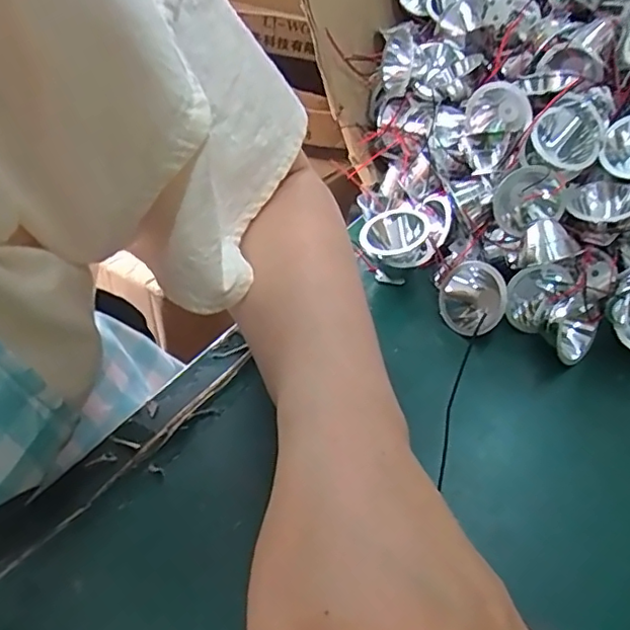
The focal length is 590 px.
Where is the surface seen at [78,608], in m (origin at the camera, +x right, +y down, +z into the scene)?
(-0.093, 0.116, 0.232)

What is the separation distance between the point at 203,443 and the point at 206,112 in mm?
164

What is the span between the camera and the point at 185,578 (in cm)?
24.0

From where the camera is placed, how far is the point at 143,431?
0.297 metres

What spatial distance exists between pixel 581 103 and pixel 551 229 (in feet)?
0.268

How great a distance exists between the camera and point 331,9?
1.411 feet

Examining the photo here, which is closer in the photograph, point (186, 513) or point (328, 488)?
point (328, 488)

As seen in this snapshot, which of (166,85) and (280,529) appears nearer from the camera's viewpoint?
(280,529)

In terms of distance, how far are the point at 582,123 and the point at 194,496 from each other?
30.9 centimetres

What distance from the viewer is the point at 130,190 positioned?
20.9 cm

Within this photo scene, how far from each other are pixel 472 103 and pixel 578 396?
0.202m

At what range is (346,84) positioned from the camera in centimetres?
46.2

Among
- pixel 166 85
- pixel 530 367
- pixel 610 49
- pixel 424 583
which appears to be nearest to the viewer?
pixel 424 583

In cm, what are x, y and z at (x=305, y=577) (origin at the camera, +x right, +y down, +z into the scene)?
(-0.2, 6.7, 14.8)

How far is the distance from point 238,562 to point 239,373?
10.6 cm

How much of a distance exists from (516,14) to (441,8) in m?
0.061

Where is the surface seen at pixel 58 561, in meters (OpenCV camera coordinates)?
(-0.106, 0.103, 0.246)

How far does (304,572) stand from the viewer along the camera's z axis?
149 millimetres

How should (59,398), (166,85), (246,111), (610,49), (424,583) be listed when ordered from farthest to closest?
(610,49) → (246,111) → (59,398) → (166,85) → (424,583)

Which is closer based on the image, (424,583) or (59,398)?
(424,583)

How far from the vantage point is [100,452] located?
28.7 centimetres

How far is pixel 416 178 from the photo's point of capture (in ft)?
1.351

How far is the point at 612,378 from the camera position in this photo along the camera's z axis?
33.5cm
